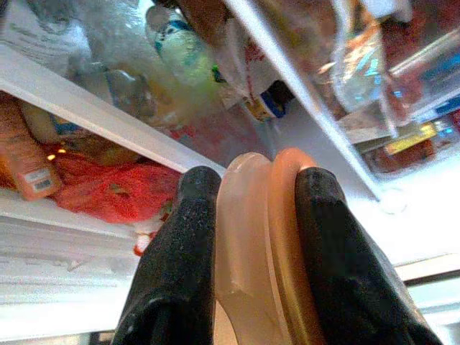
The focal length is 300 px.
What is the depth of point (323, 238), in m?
0.065
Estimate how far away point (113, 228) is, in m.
0.463
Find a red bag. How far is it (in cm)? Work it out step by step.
Position in the image: (126, 193)
Edges: (110, 222), (116, 166)
Size in pixels = sqrt((116 - 110)^2 + (222 - 166)^2) = 56 px
Real size ≈ 8.5 cm
Distance from the camera = focal length * real size / size in pixels = 300 * 8.5 / 56 = 45.5 cm
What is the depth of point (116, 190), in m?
0.432
